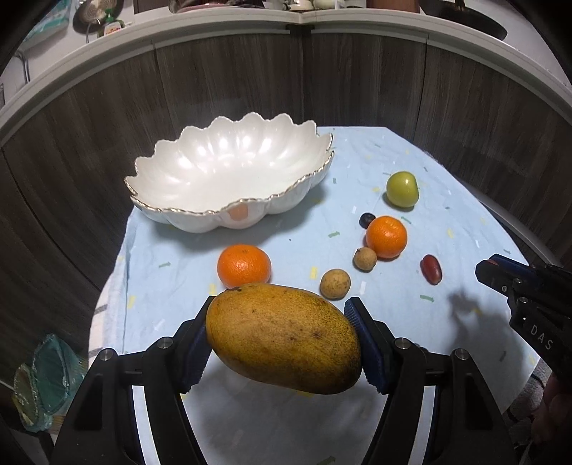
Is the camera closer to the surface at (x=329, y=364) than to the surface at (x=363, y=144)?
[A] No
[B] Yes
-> B
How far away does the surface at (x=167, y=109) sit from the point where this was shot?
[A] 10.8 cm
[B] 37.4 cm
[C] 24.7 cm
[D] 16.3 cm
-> B
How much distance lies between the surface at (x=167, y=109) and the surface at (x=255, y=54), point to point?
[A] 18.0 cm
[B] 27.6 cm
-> B
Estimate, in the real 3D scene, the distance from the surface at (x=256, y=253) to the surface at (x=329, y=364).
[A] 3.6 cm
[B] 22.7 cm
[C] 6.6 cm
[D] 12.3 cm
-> D
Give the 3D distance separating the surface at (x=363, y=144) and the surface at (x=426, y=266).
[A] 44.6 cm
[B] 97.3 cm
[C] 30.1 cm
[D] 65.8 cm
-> C
